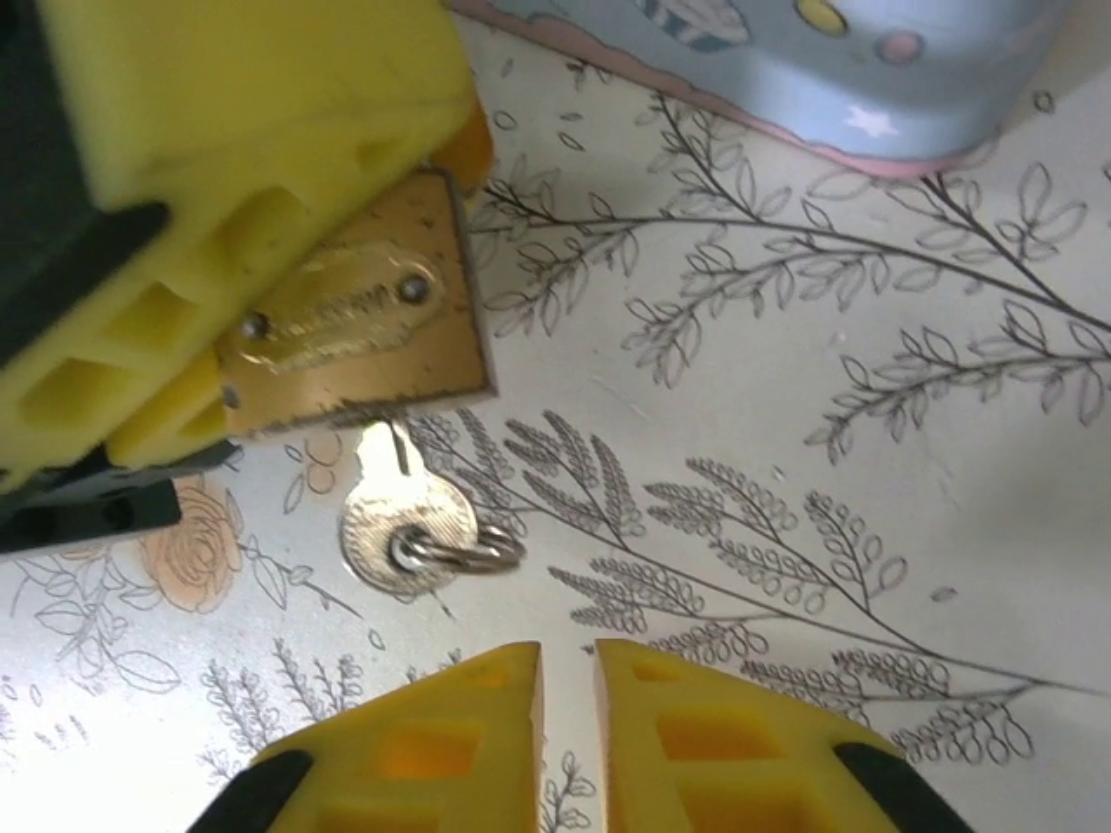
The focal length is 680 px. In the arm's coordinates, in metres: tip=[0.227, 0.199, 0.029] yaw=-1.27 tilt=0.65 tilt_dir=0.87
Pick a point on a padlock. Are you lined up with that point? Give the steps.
Padlock: pixel (358, 321)
Where the gripper would land, going straight down: (609, 645)
Error right in the picture ≈ -0.011 m
Error up in the picture ≈ 0.043 m
Picture right, in the arm's axes = (cos(yaw), sin(yaw)) = (cos(-1.27), sin(-1.27)) = (0.296, -0.955)
Picture up, in the arm's axes = (-sin(yaw), cos(yaw)) = (0.955, 0.296)
Move = error right * picture right + error up * picture up = -0.011 * (0.296, -0.955) + 0.043 * (0.955, 0.296) = (0.038, 0.023) m
New position = tip + move = (0.227, 0.199) + (0.038, 0.023) = (0.265, 0.222) m
Length of the move = sqrt(0.038^2 + 0.023^2) = 0.044 m
Lined up (within 0.02 m)? 0.044 >= 0.02, so no
